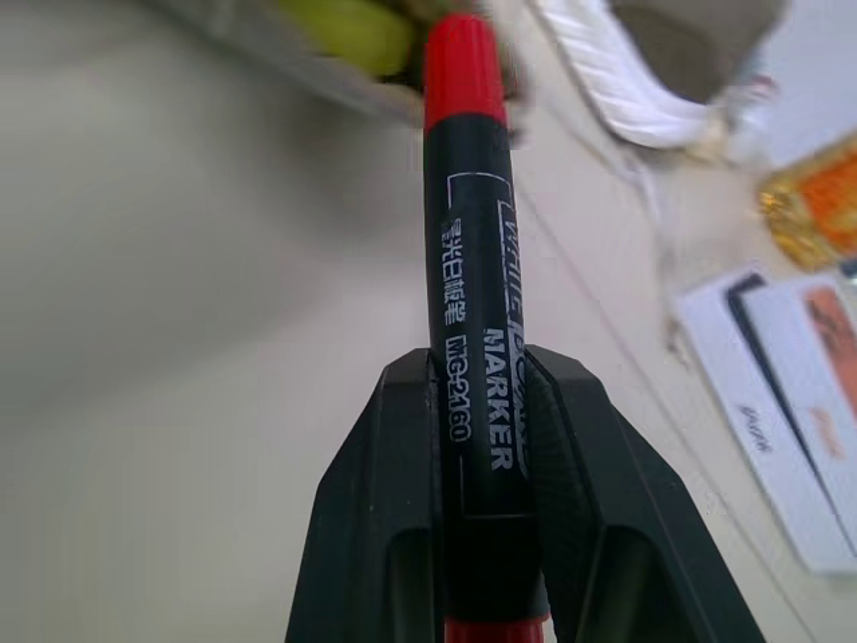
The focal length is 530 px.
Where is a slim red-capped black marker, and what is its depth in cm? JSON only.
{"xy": [492, 575], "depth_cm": 7.4}
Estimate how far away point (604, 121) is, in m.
0.343
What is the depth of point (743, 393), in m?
0.308
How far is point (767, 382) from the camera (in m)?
0.305
